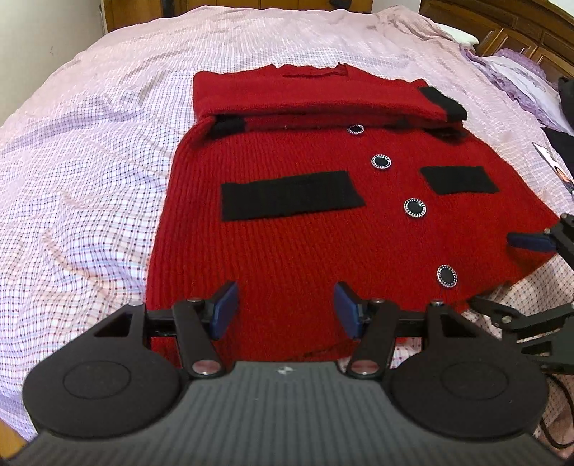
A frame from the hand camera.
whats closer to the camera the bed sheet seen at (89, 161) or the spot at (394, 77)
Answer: The bed sheet seen at (89, 161)
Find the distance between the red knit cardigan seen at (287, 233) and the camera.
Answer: 202 mm
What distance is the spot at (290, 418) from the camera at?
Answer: 44 mm
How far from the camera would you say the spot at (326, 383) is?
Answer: 54 mm
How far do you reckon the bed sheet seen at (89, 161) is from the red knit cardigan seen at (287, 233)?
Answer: 265 mm
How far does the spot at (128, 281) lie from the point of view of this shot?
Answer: 166 mm
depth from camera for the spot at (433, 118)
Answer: 322 mm
